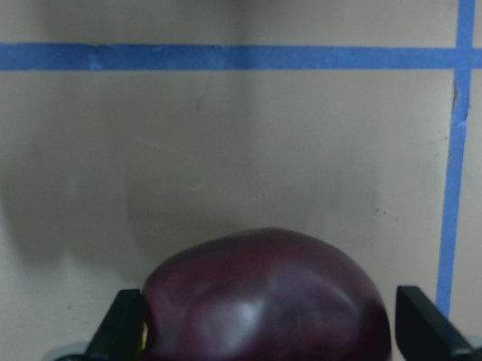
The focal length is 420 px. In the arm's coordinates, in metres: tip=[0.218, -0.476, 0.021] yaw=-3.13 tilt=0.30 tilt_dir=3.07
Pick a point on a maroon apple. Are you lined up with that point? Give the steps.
Maroon apple: at (268, 294)
Going straight down, the gripper lands at: (266, 296)
Gap right in the picture ≈ -0.006 m
Gap up in the picture ≈ 0.011 m
Picture right, in the arm's axes = (cos(yaw), sin(yaw)) = (cos(-3.13), sin(-3.13)) = (-1.000, -0.012)
Picture up, in the arm's axes = (-sin(yaw), cos(yaw)) = (0.012, -1.000)
Move = gap right × picture right + gap up × picture up = -0.006 × (-1.000, -0.012) + 0.011 × (0.012, -1.000) = (0.006, -0.011) m
New position = tip + move = (0.218, -0.476) + (0.006, -0.011) = (0.224, -0.487) m
Length of the move = √(0.006² + (-0.011)²) = 0.013 m
Lined up (within 0.02 m)? 0.013 < 0.02, so yes
